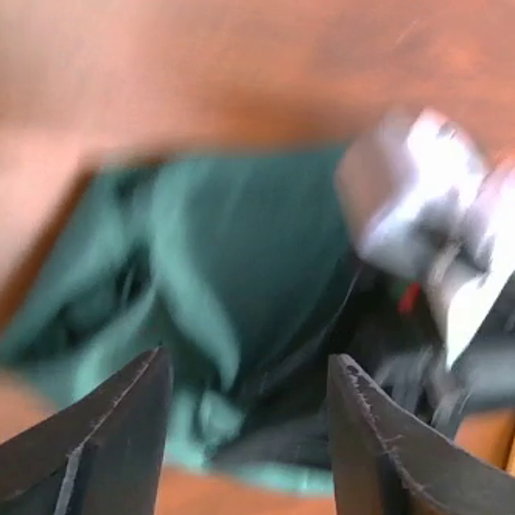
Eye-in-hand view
Distance from the fingertips to the napkin at pixel column 193, row 266: 0.109 m.
